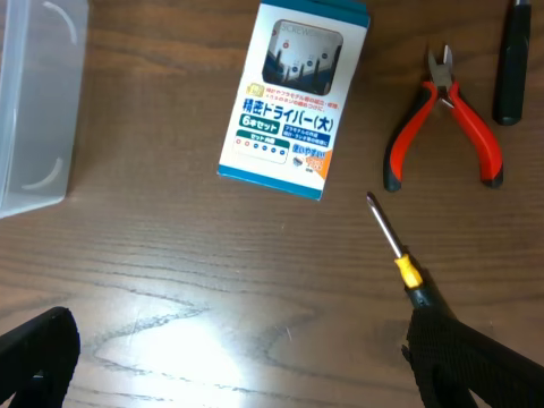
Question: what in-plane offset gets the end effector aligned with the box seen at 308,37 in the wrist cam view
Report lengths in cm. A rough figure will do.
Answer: right: 5, up: 7

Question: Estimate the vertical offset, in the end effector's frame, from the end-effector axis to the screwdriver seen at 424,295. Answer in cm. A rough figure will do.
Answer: down: 10

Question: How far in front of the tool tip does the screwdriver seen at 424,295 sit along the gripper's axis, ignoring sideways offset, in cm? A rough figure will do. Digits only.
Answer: 14

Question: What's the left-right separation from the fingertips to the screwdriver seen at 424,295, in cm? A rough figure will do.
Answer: right: 14

